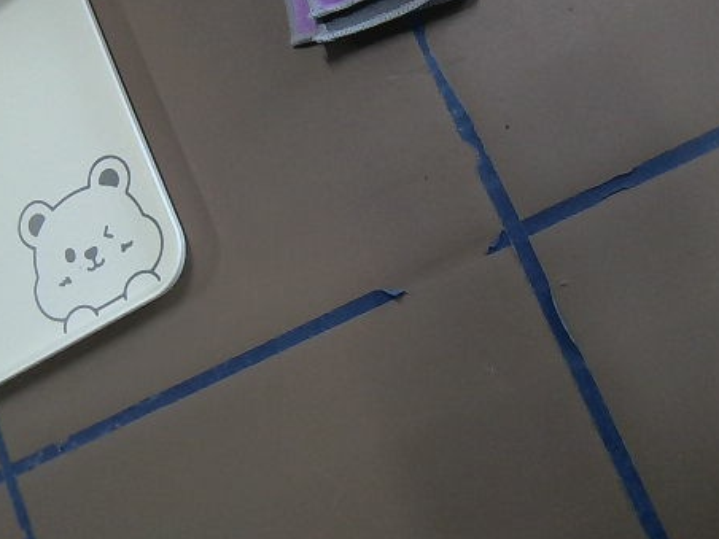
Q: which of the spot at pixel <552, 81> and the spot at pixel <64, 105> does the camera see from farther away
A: spot at pixel <64, 105>
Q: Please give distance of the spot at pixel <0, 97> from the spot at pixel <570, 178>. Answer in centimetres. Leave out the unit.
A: 41.1
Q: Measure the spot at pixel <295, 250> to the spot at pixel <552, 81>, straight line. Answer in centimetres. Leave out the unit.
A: 18.3
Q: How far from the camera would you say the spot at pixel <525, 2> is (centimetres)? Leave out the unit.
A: 41.6
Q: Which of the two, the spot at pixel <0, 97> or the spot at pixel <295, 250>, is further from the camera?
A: spot at pixel <0, 97>
